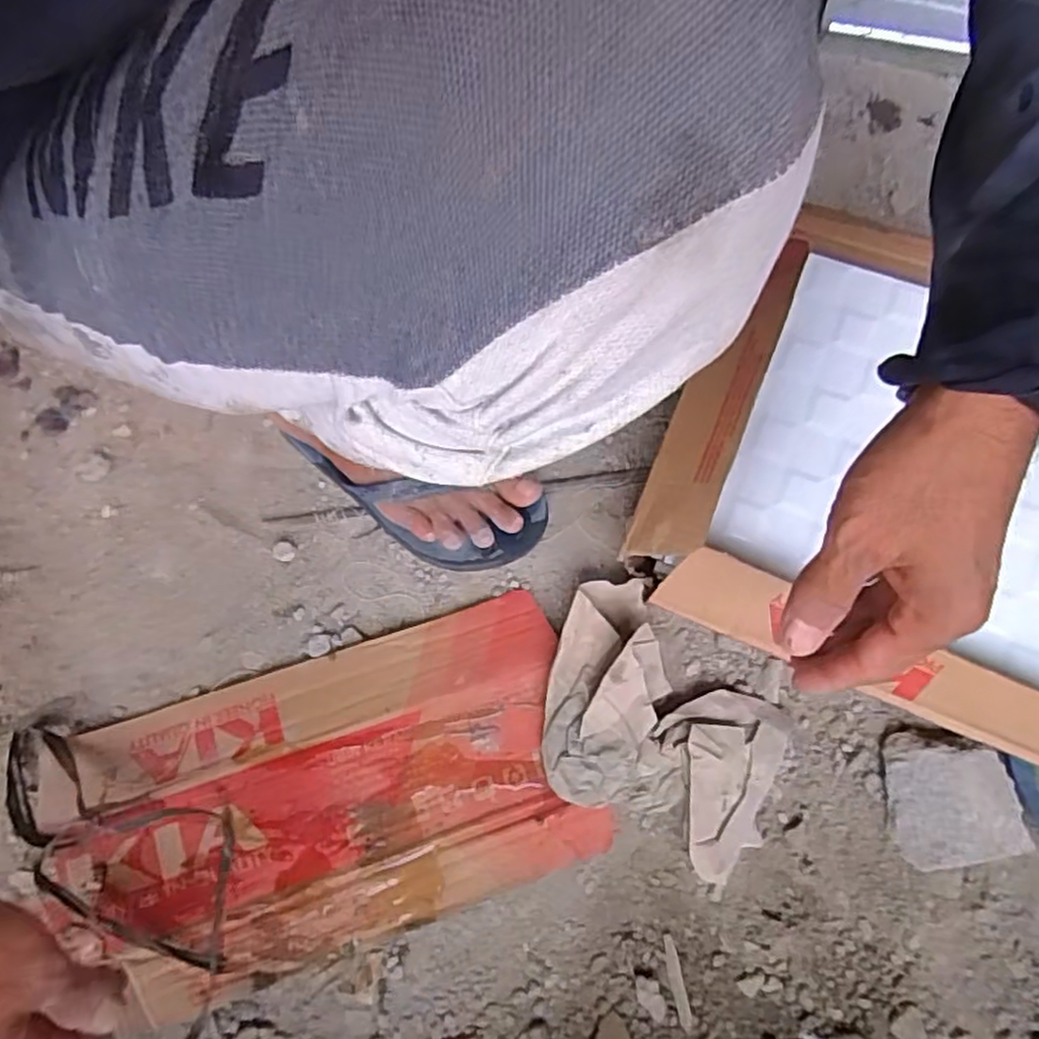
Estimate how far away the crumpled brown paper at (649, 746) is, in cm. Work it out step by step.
Opposite edges: (552, 661), (772, 789)
True size ≈ 18.5 cm
Size in pixels = √((772 − 552)² + (789 − 661)²) = 255 px
Focal length ≈ 720 px
Distance from the camera = focal length × true size / size in pixels = 720 × 18.5 / 255 = 52.2 cm
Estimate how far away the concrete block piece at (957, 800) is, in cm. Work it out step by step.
Opposite edges: (886, 809), (1023, 809)
True size ≈ 9.9 cm
Size in pixels = 1023 − 886 = 137 px
Distance from the camera = focal length × true size / size in pixels = 720 × 9.9 / 137 = 52.0 cm
